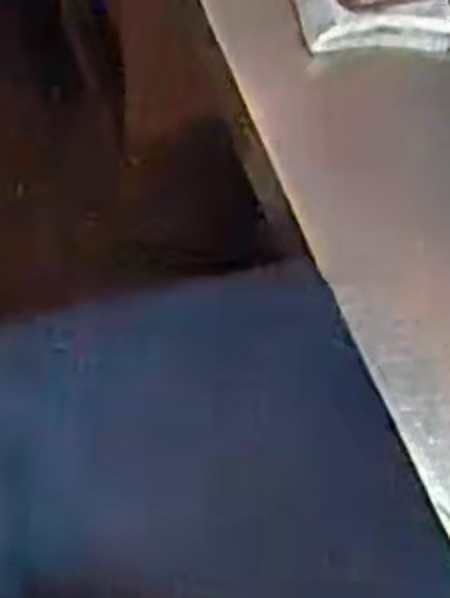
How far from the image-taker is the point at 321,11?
21.72 inches

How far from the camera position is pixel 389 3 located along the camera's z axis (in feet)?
1.850

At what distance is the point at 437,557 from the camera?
451 millimetres

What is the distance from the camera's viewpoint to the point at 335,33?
0.550 metres
